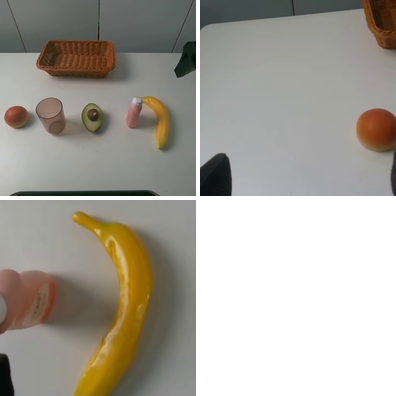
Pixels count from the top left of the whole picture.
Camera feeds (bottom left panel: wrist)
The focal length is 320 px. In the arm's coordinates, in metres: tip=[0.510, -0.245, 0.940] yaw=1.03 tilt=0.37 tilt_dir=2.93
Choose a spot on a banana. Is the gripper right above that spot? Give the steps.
Banana: at (128, 296)
Spot straight below the gripper: (146, 303)
Error right in the image ≈ -0.017 m
Error up in the image ≈ 0.007 m
Image right, in the arm's axes = (cos(yaw), sin(yaw)) = (cos(1.03), sin(1.03)) = (0.515, 0.857)
Image up, in the arm's axes = (-sin(yaw), cos(yaw)) = (-0.857, 0.515)
Move = error right * image right + error up * image up = -0.017 * (0.515, 0.857) + 0.007 * (-0.857, 0.515) = (-0.015, -0.011) m
Target = tip + move = (0.510, -0.245) + (-0.015, -0.011) = (0.495, -0.256) m
Length of the move = sqrt((-0.015)^2 + (-0.011)^2) = 0.019 m
Lined up (within 0.02 m)? 0.019 < 0.02, so yes
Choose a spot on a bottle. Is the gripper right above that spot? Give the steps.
Bottle: at (13, 301)
Spot straight below the gripper: (146, 303)
Error right in the image ≈ -0.099 m
Error up in the image ≈ 0.008 m
Image right, in the arm's axes = (cos(yaw), sin(yaw)) = (cos(1.03), sin(1.03)) = (0.515, 0.857)
Image up, in the arm's axes = (-sin(yaw), cos(yaw)) = (-0.857, 0.515)
Move = error right * image right + error up * image up = -0.099 * (0.515, 0.857) + 0.008 * (-0.857, 0.515) = (-0.058, -0.081) m
Target = tip + move = (0.510, -0.245) + (-0.058, -0.081) = (0.452, -0.326) m
Length of the move = sqrt((-0.058)^2 + (-0.081)^2) = 0.100 m
Lined up (within 0.02 m)? 0.100 >= 0.02, so no
